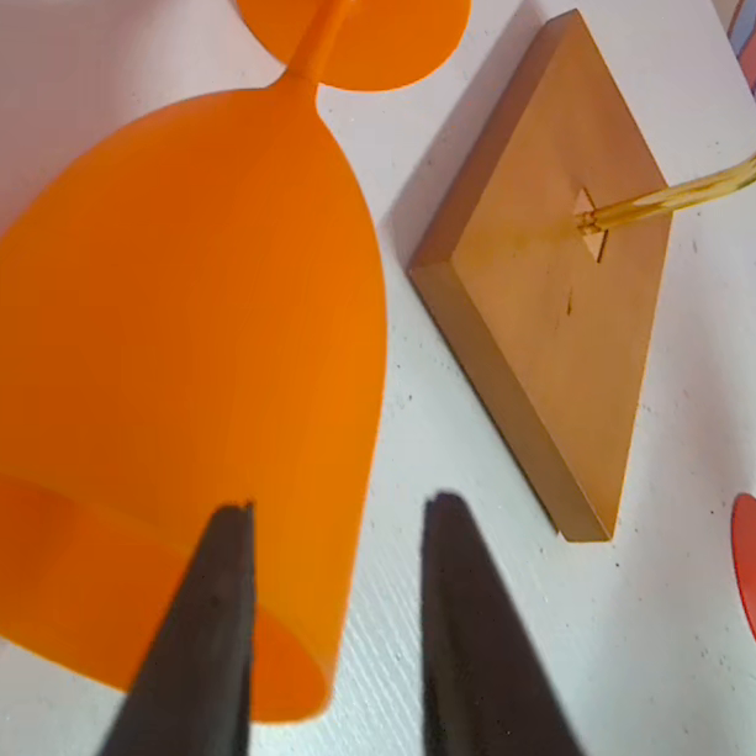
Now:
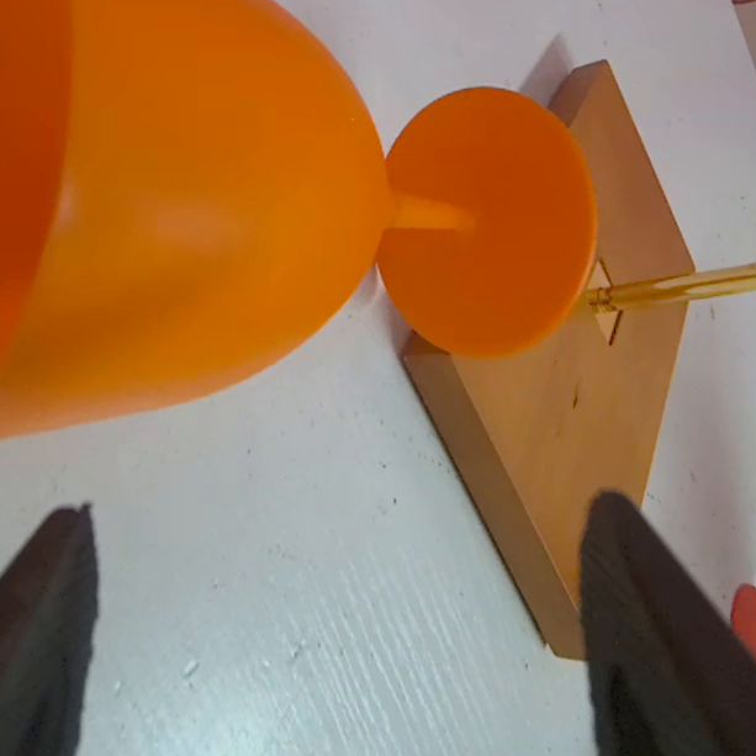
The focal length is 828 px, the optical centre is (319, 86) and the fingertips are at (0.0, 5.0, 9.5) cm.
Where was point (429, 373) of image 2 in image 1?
[432, 280]
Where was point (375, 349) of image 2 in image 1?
[382, 263]
